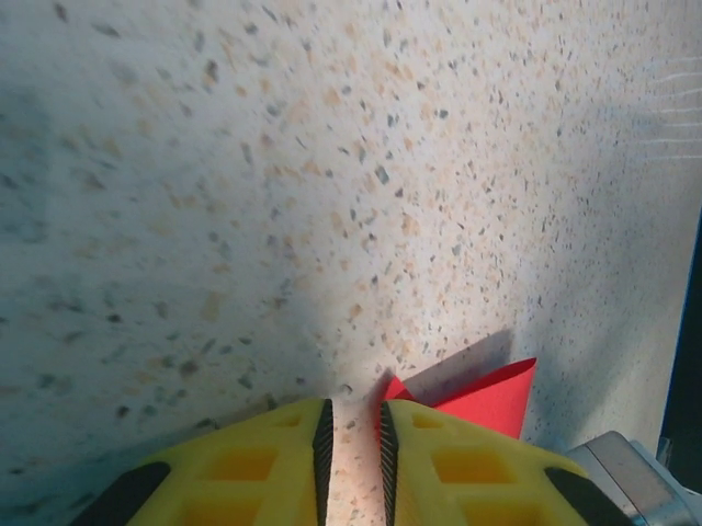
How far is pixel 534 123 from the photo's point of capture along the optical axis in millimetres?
150

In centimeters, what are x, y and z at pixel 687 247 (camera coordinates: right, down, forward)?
(33.2, -1.5, 41.7)

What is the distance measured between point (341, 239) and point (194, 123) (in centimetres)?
3.9

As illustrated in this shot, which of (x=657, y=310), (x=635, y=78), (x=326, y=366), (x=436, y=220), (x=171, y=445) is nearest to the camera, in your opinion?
(x=171, y=445)

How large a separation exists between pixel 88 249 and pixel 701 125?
47.1 centimetres

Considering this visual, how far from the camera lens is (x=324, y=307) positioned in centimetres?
9.5

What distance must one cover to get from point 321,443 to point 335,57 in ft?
0.25

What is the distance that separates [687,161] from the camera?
0.35 metres

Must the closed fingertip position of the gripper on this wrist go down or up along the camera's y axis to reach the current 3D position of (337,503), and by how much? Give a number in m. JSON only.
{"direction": "down", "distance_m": 0.028}

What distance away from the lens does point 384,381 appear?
0.11 m

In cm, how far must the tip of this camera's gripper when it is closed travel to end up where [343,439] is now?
1.7

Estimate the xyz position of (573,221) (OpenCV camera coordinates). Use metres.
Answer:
(0.100, -0.018, 0.191)

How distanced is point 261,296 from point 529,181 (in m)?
0.12

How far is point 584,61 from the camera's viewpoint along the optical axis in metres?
0.17

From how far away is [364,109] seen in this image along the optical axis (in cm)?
9.3

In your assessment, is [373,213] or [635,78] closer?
[373,213]

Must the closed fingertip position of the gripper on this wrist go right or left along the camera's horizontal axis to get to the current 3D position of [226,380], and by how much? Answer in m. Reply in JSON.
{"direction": "left", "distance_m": 0.025}

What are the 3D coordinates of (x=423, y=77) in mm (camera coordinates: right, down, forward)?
(18, -46, 105)

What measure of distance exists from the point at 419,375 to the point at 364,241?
49 mm

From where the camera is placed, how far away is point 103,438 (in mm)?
67

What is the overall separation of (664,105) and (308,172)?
291mm

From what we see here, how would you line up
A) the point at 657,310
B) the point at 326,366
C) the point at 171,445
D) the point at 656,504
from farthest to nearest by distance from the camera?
the point at 657,310, the point at 656,504, the point at 326,366, the point at 171,445

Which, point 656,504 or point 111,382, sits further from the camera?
point 656,504

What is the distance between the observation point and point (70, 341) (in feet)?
0.20

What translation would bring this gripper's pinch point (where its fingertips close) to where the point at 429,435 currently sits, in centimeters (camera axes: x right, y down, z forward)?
(1.2, -0.5, -2.1)

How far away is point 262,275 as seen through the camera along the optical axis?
0.270 ft

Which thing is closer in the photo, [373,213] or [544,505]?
[544,505]
